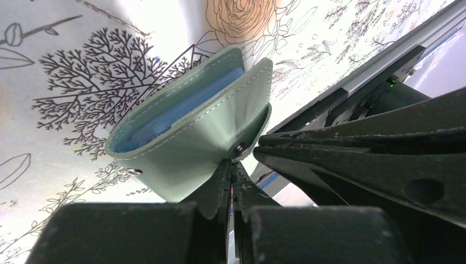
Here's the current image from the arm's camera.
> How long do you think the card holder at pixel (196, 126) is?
8.0 cm
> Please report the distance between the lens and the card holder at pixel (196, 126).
10.1 cm
